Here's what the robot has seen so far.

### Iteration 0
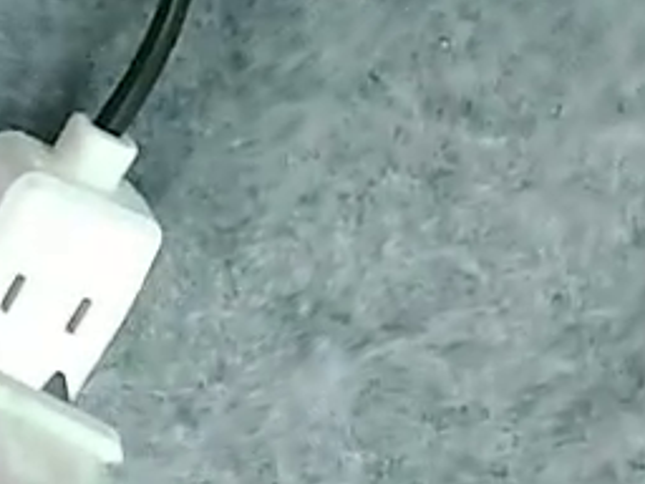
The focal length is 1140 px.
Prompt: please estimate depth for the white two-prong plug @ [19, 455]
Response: ~12.8 cm

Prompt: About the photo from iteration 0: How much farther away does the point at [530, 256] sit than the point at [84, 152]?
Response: ~5.5 cm

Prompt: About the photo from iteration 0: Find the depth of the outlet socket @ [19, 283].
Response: ~16.5 cm


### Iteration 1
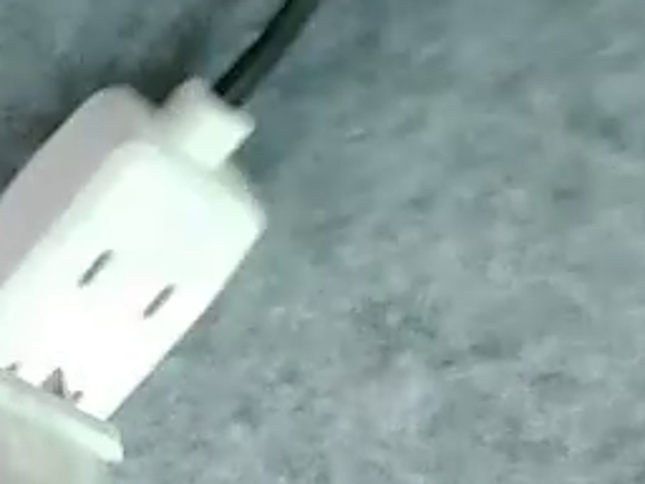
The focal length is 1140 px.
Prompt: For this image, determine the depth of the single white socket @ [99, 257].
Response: ~15.6 cm

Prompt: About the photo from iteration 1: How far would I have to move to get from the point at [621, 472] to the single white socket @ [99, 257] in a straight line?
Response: ~11.8 cm

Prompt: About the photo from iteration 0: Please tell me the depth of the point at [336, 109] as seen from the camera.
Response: ~20.5 cm


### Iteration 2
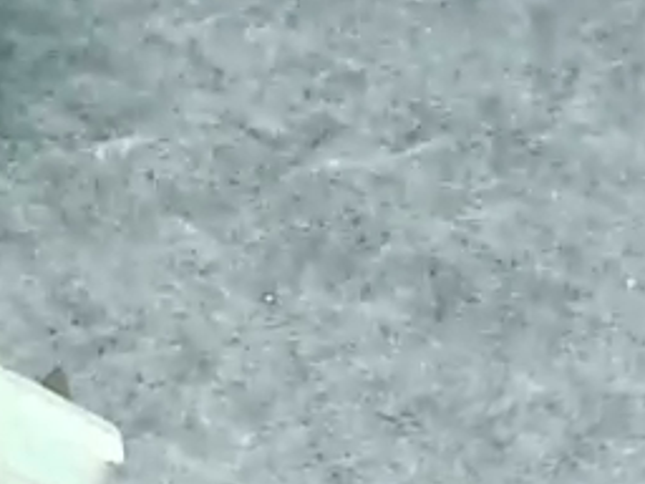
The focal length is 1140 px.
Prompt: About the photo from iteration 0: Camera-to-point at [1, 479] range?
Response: ~12.4 cm


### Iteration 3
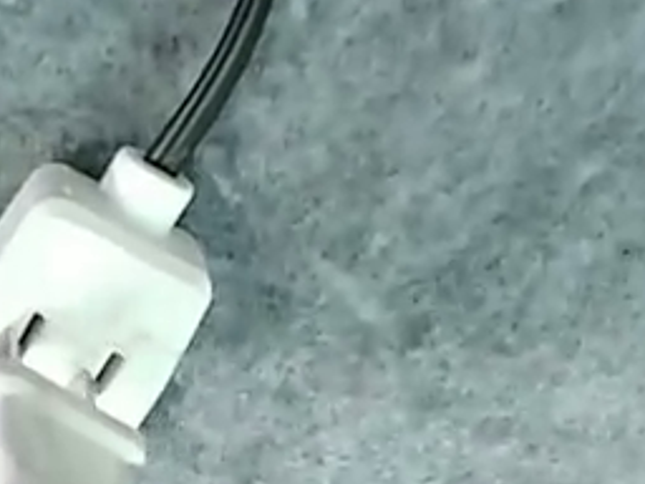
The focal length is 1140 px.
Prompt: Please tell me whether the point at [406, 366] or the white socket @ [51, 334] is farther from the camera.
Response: the point at [406, 366]

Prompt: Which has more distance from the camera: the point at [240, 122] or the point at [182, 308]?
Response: the point at [240, 122]

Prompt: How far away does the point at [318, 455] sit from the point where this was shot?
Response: ~20.8 cm


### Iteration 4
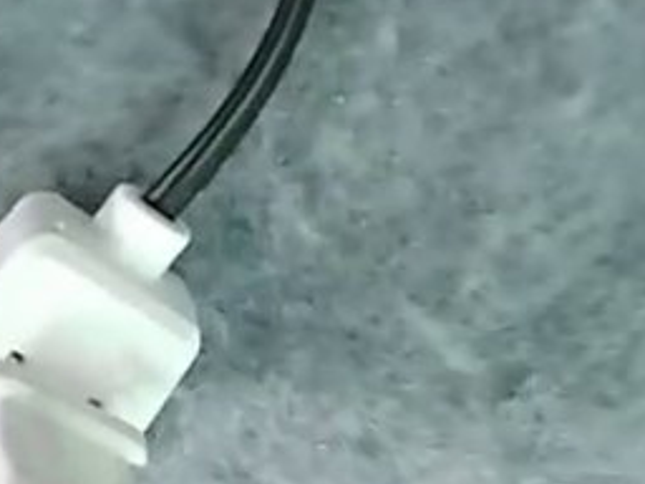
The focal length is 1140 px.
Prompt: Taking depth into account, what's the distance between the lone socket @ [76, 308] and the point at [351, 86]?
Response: ~5.8 cm


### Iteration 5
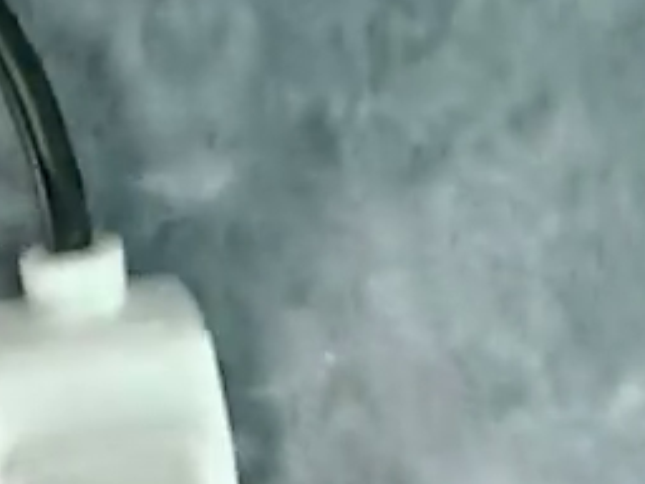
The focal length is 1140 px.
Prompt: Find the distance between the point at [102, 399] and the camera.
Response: ~13.4 cm

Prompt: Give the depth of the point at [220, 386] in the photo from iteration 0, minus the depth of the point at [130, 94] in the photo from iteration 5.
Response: 6.0 cm

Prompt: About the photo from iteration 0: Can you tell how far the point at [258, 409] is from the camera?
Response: ~21.4 cm

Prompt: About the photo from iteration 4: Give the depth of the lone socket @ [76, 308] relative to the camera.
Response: ~14.2 cm

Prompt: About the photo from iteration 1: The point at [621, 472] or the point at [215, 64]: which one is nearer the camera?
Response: the point at [215, 64]

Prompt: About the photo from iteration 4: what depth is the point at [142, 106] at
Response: ~16.5 cm

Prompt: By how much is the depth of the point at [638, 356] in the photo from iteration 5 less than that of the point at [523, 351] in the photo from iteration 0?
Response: 5.1 cm

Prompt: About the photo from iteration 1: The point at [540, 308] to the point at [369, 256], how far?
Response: ~3.4 cm

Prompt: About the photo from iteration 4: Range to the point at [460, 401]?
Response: ~20.3 cm

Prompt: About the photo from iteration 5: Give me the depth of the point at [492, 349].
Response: ~17.2 cm

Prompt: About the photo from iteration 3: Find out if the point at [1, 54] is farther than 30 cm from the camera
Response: no

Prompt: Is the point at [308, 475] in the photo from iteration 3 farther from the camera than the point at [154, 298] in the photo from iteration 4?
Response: yes

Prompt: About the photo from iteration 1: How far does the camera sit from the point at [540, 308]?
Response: ~21.1 cm

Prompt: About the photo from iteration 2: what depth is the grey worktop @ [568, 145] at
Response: ~18.9 cm

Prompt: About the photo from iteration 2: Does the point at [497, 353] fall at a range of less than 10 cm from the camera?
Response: no

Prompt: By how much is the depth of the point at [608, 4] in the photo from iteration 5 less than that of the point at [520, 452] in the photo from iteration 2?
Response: 4.7 cm

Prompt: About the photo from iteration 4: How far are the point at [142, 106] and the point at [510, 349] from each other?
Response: ~7.8 cm

